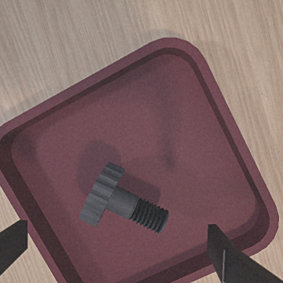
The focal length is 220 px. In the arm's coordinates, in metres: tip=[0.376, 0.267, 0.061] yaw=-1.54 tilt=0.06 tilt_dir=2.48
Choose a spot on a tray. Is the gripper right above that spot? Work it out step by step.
Tray: pixel (161, 156)
Going straight down, the gripper lands at: (126, 210)
Error right in the picture ≈ 0.026 m
Error up in the picture ≈ 0.034 m
Picture right, in the arm's axes = (cos(yaw), sin(yaw)) = (cos(-1.54), sin(-1.54)) = (0.031, -1.000)
Picture up, in the arm's axes = (-sin(yaw), cos(yaw)) = (1.000, 0.031)
Move = error right × picture right + error up × picture up = 0.026 × (0.031, -1.000) + 0.034 × (1.000, 0.031) = (0.035, -0.025) m
New position = tip + move = (0.376, 0.267) + (0.035, -0.025) = (0.411, 0.242) m
Distance to move = √(0.035² + (-0.025)²) = 0.043 m
Lined up (within 0.02 m)? 0.043 ≥ 0.02, so no
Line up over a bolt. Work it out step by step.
Bolt: pixel (120, 202)
Going straight down, the gripper lands at: (126, 210)
Error right in the picture ≈ -0.004 m
Error up in the picture ≈ 0.005 m
Picture right, in the arm's axes = (cos(yaw), sin(yaw)) = (cos(-1.54), sin(-1.54)) = (0.031, -1.000)
Picture up, in the arm's axes = (-sin(yaw), cos(yaw)) = (1.000, 0.031)
Move = error right × picture right + error up × picture up = -0.004 × (0.031, -1.000) + 0.005 × (1.000, 0.031) = (0.005, 0.004) m
New position = tip + move = (0.376, 0.267) + (0.005, 0.004) = (0.381, 0.271) m
Distance to move = √(0.005² + 0.004²) = 0.006 m
Lined up already (within 0.02 m)? 0.006 < 0.02, so yes
